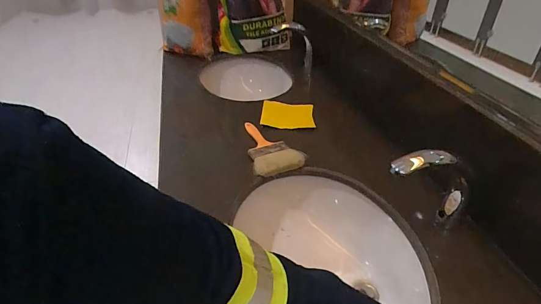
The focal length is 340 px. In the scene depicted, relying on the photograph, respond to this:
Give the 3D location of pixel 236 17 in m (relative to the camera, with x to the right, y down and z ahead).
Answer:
(-0.130, -0.518, 1.322)

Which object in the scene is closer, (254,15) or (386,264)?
(386,264)

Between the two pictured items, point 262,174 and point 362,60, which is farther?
point 362,60

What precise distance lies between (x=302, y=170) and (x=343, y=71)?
2.781ft

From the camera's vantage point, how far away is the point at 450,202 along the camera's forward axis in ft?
2.030

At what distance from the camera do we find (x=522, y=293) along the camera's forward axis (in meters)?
0.527

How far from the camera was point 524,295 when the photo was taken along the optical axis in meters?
0.524

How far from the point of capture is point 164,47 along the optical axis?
1.371 metres

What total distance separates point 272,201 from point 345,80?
0.894 metres

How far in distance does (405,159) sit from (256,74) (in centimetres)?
93.9

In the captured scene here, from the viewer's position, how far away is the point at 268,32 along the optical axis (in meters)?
1.294

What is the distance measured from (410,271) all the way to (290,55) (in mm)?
954

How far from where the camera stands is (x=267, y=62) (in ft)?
4.542

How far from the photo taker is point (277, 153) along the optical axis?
80.5 cm

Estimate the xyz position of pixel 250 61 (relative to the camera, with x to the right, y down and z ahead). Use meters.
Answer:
(-0.082, -0.371, 1.416)

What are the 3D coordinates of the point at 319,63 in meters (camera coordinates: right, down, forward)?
(0.222, -0.398, 1.551)

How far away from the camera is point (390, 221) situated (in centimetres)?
78.9

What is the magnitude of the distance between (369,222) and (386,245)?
0.061 m

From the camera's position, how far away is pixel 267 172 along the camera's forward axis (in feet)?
2.511

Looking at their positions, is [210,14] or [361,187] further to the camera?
[210,14]

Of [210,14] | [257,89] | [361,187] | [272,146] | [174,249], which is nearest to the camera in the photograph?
[174,249]

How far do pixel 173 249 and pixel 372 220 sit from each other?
63.6cm

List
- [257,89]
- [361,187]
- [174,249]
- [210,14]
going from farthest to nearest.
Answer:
[257,89]
[210,14]
[361,187]
[174,249]
